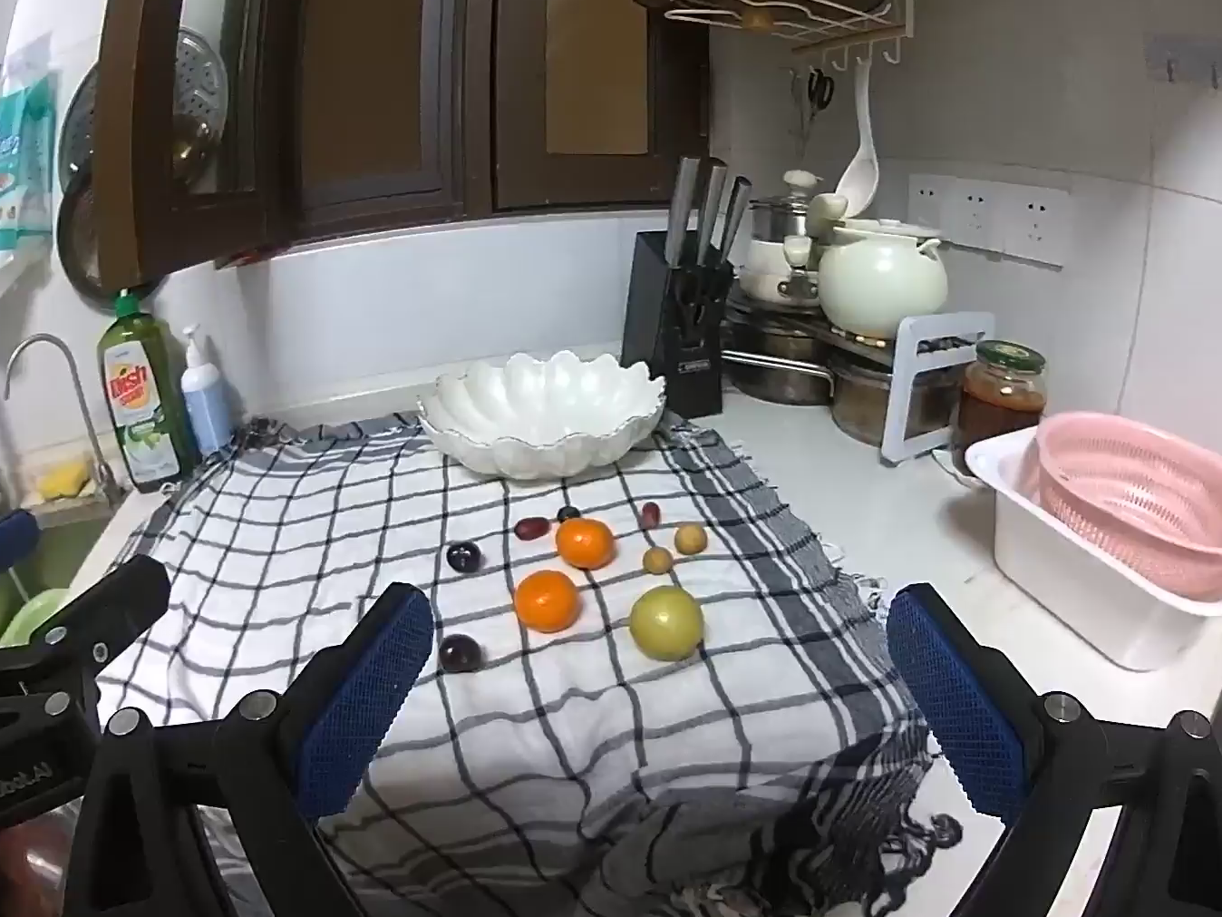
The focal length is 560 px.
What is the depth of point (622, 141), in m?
0.813
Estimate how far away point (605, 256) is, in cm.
79.0
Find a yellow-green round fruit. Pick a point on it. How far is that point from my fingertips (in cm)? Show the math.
Where the fingertips would meet: pixel (664, 574), depth ~ 12.9 cm
Yellow-green round fruit: pixel (664, 617), depth ~ 33.2 cm
Ahead = object depth - fingertip depth = 33.2 - 12.9 = 20.3 cm
Right of the fingertips ~ 0.1 cm
Down from the fingertips ~ 8.6 cm
Distance = sqrt(ahead**2 + right**2 + down**2) = sqrt(20.3**2 + 0.1**2 + 8.6**2) = 22.0 cm
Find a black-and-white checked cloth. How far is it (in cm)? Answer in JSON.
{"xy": [578, 796], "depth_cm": 27.2}
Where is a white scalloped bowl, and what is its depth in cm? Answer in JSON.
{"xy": [563, 415], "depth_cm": 70.6}
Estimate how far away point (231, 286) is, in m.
0.565
